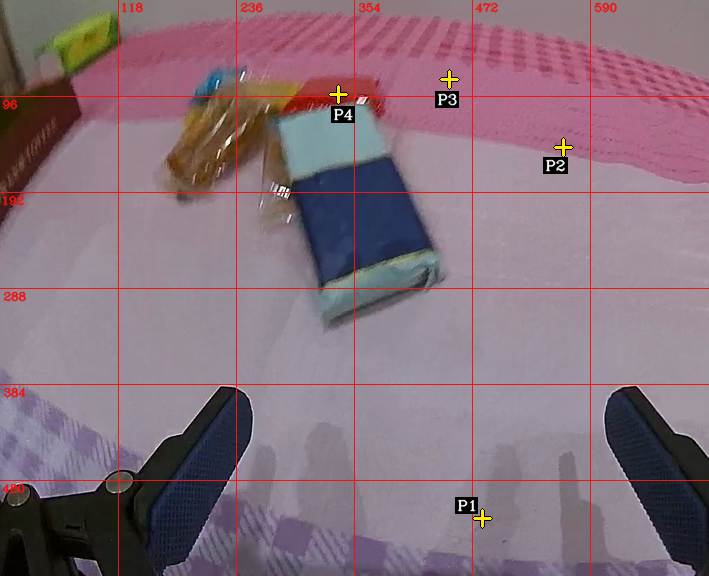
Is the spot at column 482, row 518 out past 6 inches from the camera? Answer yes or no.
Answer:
No.
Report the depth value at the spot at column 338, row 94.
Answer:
9.7 inches.
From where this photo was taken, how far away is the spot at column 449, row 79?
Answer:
12.6 inches.
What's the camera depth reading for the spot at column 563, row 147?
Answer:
9.8 inches.
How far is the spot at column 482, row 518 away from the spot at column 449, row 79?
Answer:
12.7 inches.
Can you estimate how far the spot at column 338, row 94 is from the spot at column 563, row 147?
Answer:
6.1 inches.
